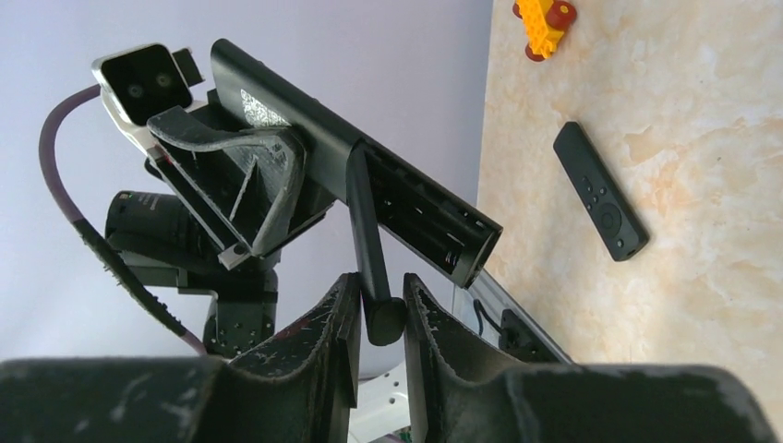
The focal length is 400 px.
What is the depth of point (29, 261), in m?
0.63
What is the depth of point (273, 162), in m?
0.17
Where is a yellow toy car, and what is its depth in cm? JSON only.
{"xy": [545, 18], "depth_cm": 41.2}
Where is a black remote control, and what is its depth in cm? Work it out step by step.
Pixel: (620, 230)
Opposite edges: (580, 200), (614, 181)
Size in pixels = √((614 - 580)² + (200 - 181)²) = 39 px
Actual size ≈ 3.6 cm
Depth = focal length × actual size / size in pixels = 400 × 3.6 / 39 = 36.9 cm
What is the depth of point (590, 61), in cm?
39.0
